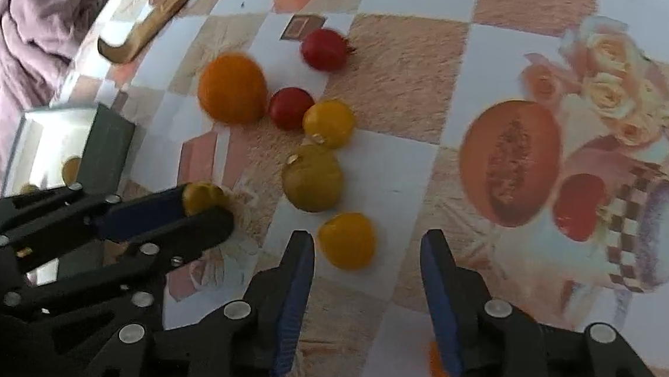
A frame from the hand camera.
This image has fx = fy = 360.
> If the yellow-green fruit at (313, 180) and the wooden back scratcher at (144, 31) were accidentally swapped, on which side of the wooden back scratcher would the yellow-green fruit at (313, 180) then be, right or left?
left
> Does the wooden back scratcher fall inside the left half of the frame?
yes
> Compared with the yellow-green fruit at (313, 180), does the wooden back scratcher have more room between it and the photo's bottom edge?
yes
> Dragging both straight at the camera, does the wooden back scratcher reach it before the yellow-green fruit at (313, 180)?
no
